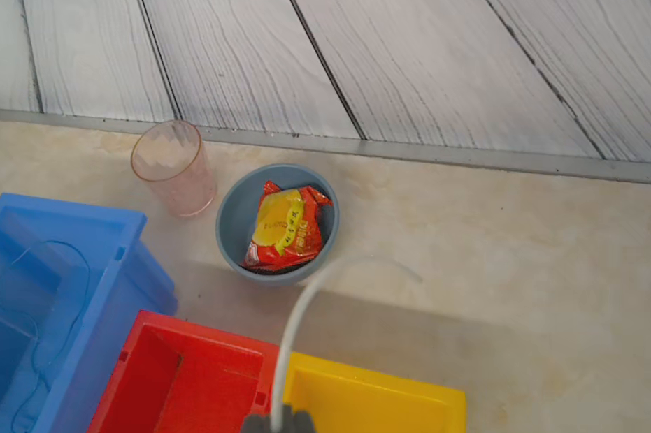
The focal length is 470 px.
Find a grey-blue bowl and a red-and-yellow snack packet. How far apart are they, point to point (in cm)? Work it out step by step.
Grey-blue bowl: pixel (237, 216), depth ≈ 45.5 cm
Red-and-yellow snack packet: pixel (288, 237), depth ≈ 41.5 cm
Offset across the image ≈ 5.0 cm
Depth offset = 45.5 - 41.5 = 4.0 cm
Total distance = √(offset across the image² + depth offset²) = √(5.0² + 4.0²) = 6.4 cm
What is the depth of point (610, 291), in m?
0.378
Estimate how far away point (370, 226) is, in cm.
45.4
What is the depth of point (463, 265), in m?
0.414
